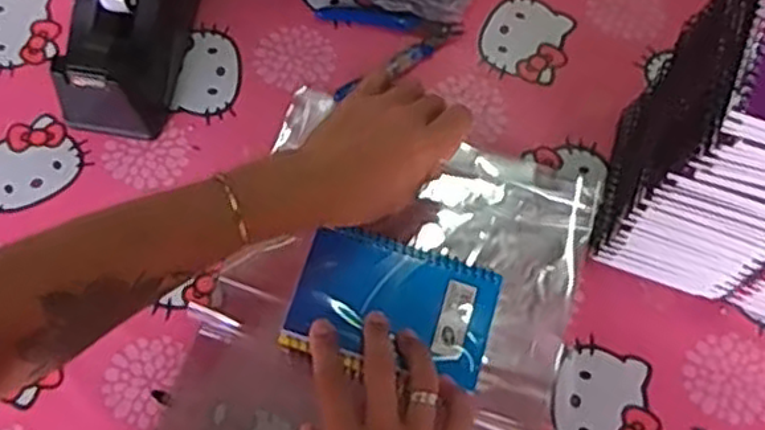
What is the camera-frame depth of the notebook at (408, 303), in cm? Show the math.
Edge pixels: (296, 282), (488, 339)
True size across the view ≈ 13.6 cm
Size in pixels = sqrt((488 - 296)^2 + (339 - 282)^2) = 200 px
Focal length ≈ 810 px
Distance = focal length * true size / size in pixels = 810 * 13.6 / 200 = 55.1 cm
